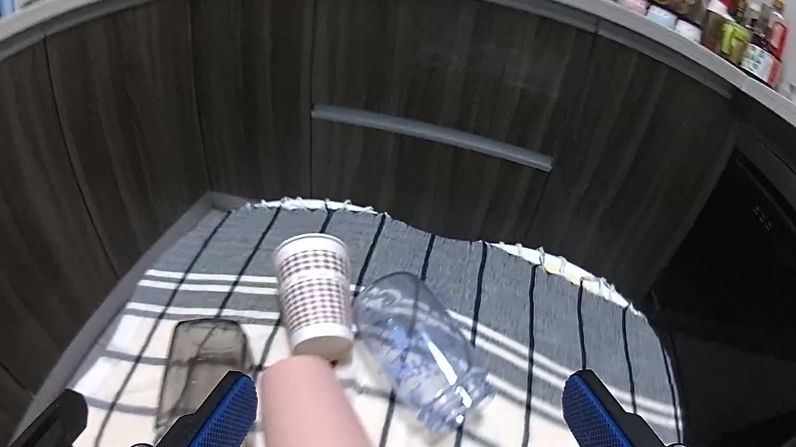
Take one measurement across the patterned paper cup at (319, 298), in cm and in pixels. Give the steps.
True size ≈ 6.2 cm
Edges: (279, 302), (351, 296)
Apparent size = √((351 − 279)² + (302 − 296)²) = 72 px
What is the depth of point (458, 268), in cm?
42.0
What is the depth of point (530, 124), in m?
0.765
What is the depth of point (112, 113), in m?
0.608
